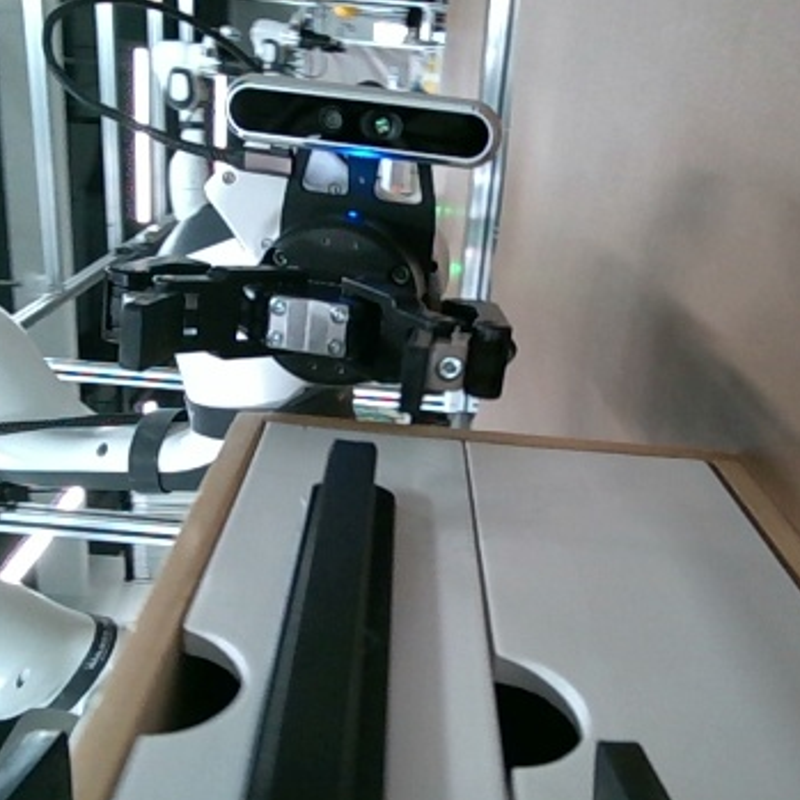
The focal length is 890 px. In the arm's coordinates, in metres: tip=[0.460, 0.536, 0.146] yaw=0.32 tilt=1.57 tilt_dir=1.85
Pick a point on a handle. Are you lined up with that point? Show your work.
Handle: at (312, 686)
Where the gripper would land if it went straight down: (357, 758)
Offset right in the picture ≈ 0.009 m (as if seen from straight overhead; perspective puts the point's pixel left of the landing spot)
Offset up in the picture ≈ 0.009 m
Picture right, in the arm's axes = (cos(yaw), sin(yaw)) = (cos(0.32), sin(0.32)) = (0.949, 0.315)
Picture up, in the arm's axes = (-sin(yaw), cos(yaw)) = (-0.315, 0.949)
Move = offset right × picture right + offset up × picture up = 0.009 × (0.949, 0.315) + 0.009 × (-0.315, 0.949) = (0.006, 0.011) m
Goal = tip + move = (0.460, 0.536) + (0.006, 0.011) = (0.466, 0.547) m
Length of the move = √(0.006² + 0.011²) = 0.013 m
Lined up (within 0.02 m)? 0.013 < 0.02, so yes
